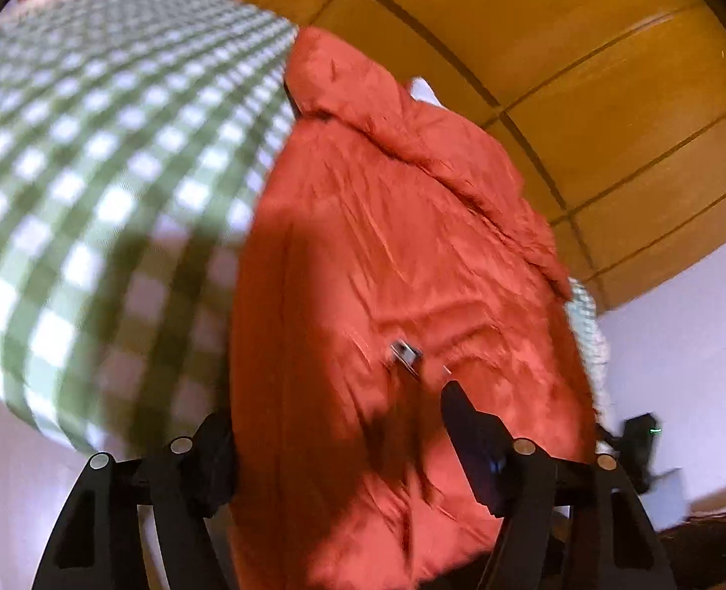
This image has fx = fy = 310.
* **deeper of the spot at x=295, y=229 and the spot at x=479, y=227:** The spot at x=479, y=227
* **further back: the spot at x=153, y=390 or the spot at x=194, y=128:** The spot at x=194, y=128
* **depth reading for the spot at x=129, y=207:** 10 cm
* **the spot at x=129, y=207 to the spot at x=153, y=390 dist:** 8 cm
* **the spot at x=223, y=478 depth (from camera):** 7 cm
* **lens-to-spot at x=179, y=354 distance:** 10 cm
